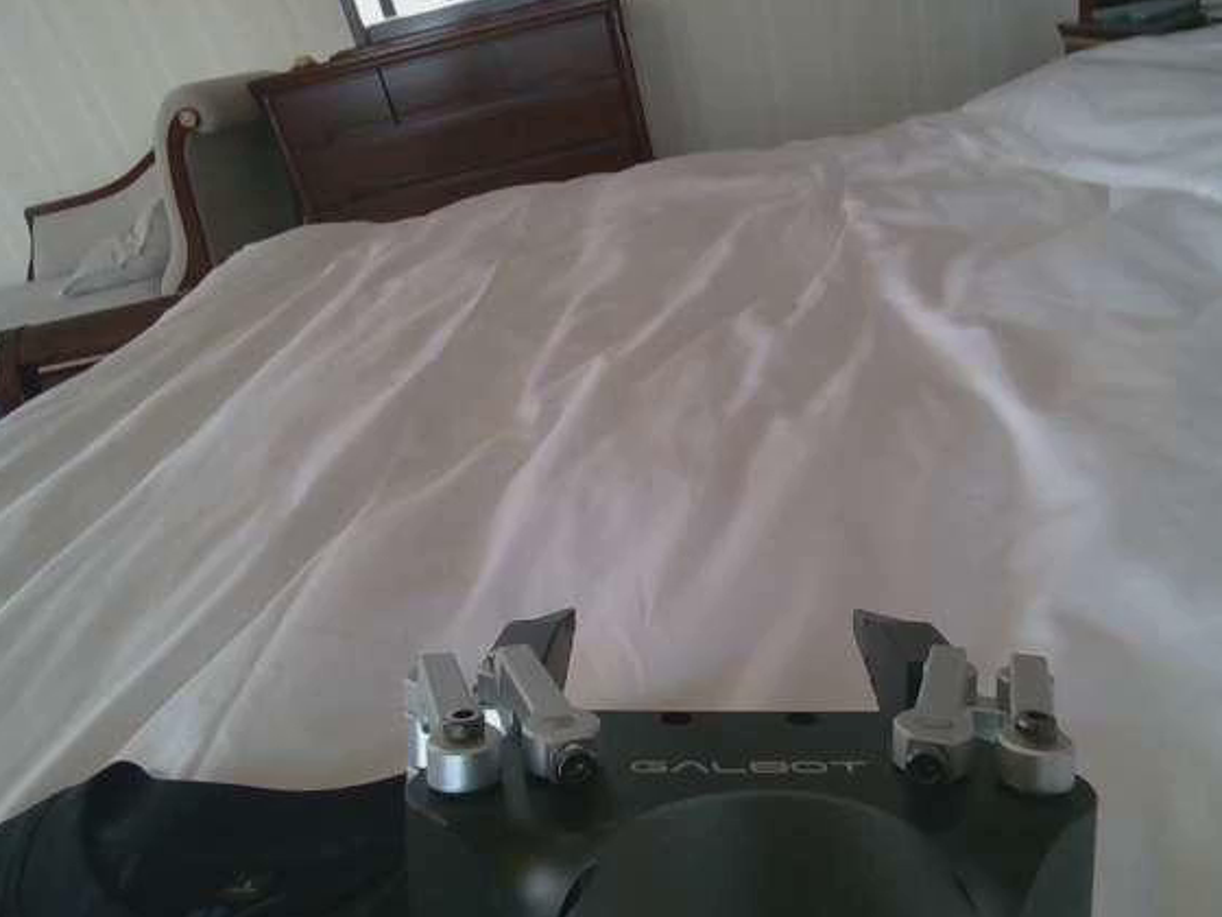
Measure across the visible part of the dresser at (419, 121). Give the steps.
True size ~ 110.9 cm
Edges: (281, 152), (632, 74)
Size in pixels = sqrt((632 - 281)**2 + (152 - 74)**2) = 360 px
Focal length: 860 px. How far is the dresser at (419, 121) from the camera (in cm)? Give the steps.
Distance = focal length * true size / size in pixels = 860 * 110.9 / 360 = 264.9 cm
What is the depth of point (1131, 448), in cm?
39.0
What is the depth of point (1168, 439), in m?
0.388
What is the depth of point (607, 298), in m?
0.754
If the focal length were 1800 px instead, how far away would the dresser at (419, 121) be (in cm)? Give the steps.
Distance = focal length * true size / size in pixels = 1800 * 110.9 / 360 = 554.5 cm
